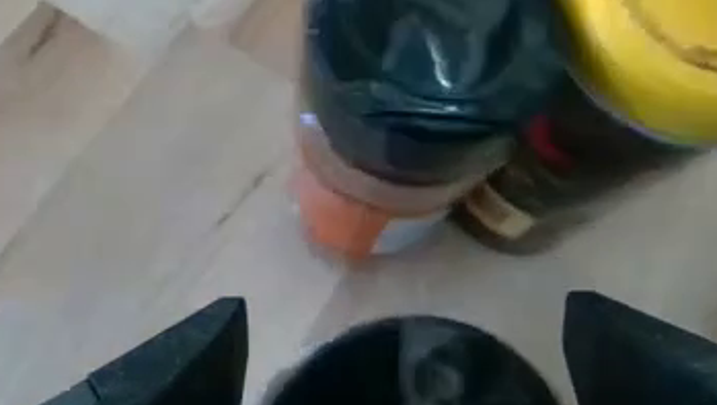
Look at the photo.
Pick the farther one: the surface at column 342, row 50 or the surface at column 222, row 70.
My answer is the surface at column 222, row 70.
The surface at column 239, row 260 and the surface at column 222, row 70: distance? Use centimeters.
Close to 6.2 cm.
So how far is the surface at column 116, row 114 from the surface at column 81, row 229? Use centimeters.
I get 3.8 cm.
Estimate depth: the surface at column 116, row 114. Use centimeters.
Around 20.6 cm.
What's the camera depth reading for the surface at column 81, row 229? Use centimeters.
19.5 cm or so.
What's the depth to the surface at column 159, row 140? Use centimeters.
Around 20.5 cm.
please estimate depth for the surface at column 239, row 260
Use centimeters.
Around 19.8 cm.
